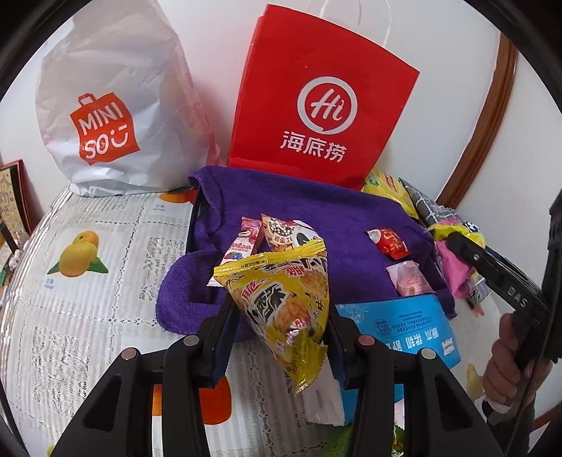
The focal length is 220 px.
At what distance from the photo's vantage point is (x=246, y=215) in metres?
0.268

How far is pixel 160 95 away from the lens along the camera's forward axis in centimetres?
15.8

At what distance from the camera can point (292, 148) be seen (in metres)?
0.278

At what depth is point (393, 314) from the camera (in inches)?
5.84

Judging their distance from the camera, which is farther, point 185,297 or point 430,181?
point 430,181

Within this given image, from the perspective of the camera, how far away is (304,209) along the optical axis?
0.312m

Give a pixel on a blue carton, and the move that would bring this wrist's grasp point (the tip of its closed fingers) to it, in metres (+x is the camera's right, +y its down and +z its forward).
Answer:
(404, 327), offset (0.101, 0.031, 0.011)

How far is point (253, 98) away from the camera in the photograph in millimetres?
218

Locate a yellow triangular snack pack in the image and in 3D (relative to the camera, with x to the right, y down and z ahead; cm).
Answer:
(281, 299), at (0.2, 2.1, 8.2)

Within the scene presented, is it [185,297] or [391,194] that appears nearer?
[185,297]

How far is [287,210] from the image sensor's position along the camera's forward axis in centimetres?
29.8

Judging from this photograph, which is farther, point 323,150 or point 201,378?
point 323,150

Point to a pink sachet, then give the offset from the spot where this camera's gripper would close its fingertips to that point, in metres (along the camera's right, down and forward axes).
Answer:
(409,281), offset (0.166, 0.012, 0.100)

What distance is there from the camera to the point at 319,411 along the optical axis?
119mm

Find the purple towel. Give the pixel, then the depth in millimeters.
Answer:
[316,218], 305 millimeters

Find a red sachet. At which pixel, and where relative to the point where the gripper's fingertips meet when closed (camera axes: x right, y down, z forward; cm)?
(388,243), offset (16.4, -3.7, 15.7)

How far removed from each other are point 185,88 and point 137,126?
73mm

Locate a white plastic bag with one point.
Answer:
(105, 116)

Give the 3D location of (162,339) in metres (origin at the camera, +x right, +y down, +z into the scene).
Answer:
(-0.093, 0.077, 0.145)

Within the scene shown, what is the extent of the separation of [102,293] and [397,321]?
0.259 meters

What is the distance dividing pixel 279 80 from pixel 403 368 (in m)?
0.286

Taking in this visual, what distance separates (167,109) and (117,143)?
0.235ft

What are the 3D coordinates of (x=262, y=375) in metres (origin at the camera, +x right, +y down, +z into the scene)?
(-0.012, 0.104, 0.150)
